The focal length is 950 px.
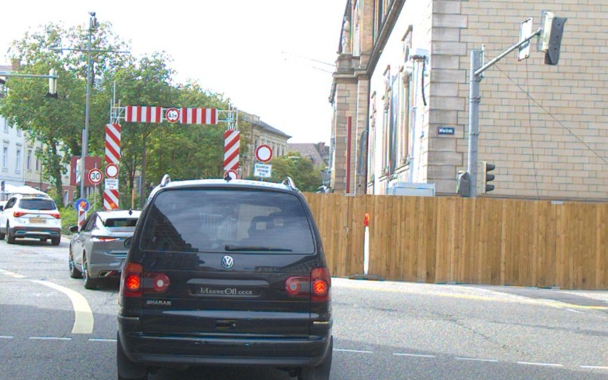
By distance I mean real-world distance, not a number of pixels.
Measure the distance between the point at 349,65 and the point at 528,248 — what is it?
36.8 metres

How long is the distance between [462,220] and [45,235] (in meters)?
15.2

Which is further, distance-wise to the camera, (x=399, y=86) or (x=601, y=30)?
(x=399, y=86)

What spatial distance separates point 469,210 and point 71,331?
544 inches

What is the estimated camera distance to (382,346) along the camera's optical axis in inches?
442

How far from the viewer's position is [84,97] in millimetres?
54740

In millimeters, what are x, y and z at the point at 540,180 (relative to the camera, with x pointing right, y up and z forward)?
(6941, 267, 28770)

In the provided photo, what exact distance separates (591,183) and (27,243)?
18.3m

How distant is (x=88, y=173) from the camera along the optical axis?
46212 mm

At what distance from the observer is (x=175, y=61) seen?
57106 millimetres

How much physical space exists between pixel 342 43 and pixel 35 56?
62.4 feet

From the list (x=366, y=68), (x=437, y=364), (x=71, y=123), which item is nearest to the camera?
(x=437, y=364)

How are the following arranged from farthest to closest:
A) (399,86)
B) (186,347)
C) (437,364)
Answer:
(399,86) → (437,364) → (186,347)

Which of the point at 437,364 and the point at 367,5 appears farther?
the point at 367,5

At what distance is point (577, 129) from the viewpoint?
93.9ft

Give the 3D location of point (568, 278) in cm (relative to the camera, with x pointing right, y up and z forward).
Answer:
(633, -204, 2346)

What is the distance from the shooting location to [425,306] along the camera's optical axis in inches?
652

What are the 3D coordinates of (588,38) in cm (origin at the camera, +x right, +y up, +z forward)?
(834, 425, 2891)

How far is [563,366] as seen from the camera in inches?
416

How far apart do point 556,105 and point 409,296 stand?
1259 centimetres

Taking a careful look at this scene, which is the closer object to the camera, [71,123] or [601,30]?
[601,30]

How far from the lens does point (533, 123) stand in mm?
28807

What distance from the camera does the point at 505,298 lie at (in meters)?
18.6
